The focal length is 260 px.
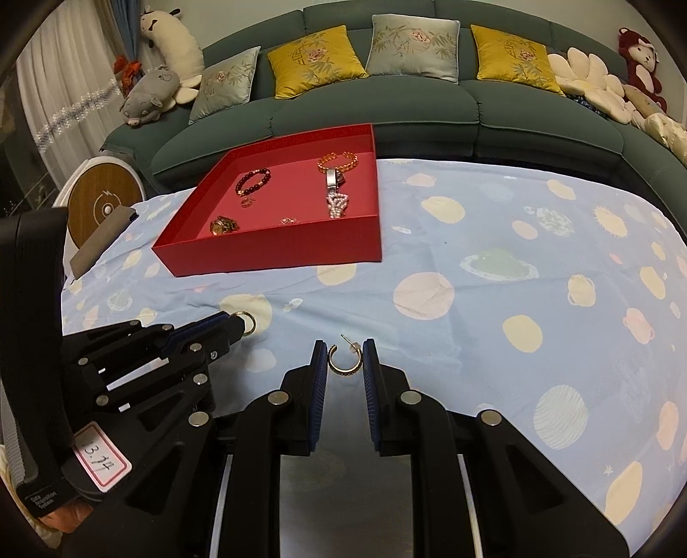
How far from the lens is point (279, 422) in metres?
0.071

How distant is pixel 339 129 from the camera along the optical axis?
34.9 centimetres

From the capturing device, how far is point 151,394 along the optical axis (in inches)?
3.30

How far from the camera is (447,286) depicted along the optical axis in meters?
0.198

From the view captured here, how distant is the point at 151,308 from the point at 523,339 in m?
0.358

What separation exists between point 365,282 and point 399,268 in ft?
0.103

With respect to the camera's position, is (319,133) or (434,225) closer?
(434,225)

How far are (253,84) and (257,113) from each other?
0.430m

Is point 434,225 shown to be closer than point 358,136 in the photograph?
Yes

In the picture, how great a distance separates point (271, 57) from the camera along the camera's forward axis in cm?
94.3

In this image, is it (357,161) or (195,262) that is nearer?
(195,262)

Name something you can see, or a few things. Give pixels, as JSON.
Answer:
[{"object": "gold hoop earring", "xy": [345, 361]}]

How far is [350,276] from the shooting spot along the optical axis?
0.728 ft

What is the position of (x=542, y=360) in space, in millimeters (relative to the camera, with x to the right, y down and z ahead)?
(140, 58, 140)

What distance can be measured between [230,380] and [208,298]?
0.304ft

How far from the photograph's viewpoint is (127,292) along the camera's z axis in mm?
271

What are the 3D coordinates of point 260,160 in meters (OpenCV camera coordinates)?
(-0.137, -0.195, 0.391)

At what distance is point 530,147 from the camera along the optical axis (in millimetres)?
637
